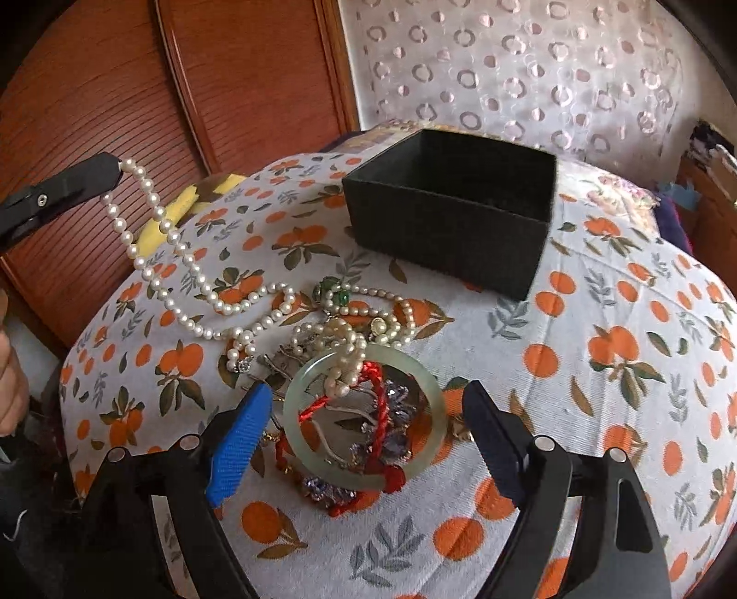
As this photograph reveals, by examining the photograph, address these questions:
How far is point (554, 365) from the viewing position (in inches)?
4.93

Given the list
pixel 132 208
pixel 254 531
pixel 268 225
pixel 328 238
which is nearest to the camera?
pixel 254 531

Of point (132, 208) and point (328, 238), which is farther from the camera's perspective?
point (132, 208)

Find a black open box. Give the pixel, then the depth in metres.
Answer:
(454,210), 0.136 metres

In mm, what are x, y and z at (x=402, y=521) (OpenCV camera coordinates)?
(15, 88, 94)

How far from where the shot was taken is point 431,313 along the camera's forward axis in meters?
0.16

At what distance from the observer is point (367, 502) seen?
10.1 centimetres

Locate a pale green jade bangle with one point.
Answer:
(364, 406)

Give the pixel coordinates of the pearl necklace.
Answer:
(175, 237)

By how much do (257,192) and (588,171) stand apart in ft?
4.01

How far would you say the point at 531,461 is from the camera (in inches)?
2.49

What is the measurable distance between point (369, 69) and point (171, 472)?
239.4 cm

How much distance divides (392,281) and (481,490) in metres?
0.13

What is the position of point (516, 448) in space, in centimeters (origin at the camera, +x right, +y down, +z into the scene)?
(4.3, 4.0, 6.7)

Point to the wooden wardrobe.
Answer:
(138, 92)

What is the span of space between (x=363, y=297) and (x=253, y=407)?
0.10 meters

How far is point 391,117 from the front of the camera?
1833mm

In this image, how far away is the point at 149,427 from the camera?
0.13 meters

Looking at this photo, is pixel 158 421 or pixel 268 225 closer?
pixel 158 421

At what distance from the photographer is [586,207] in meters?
0.21

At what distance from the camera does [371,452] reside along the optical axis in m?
0.10
